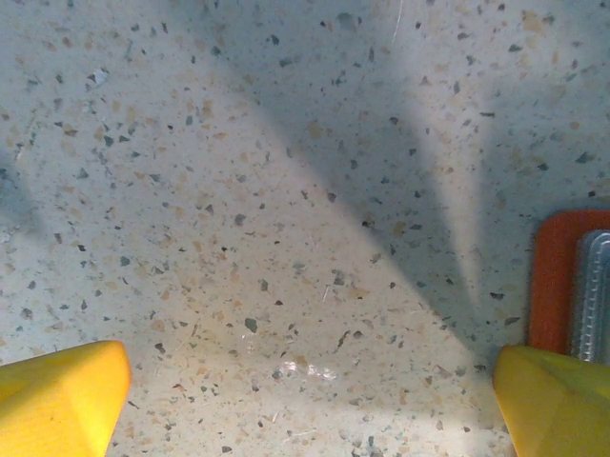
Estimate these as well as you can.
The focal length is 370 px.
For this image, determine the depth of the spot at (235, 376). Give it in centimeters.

Around 10.4 cm.

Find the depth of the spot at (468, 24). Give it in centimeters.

I'd estimate 8.3 cm.

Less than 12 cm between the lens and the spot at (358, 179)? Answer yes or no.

yes

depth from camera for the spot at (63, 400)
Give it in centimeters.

The spot at (63, 400) sits about 7.1 cm away.

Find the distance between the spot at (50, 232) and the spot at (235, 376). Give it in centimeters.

Close to 6.5 cm.

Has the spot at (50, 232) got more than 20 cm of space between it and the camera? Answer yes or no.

no

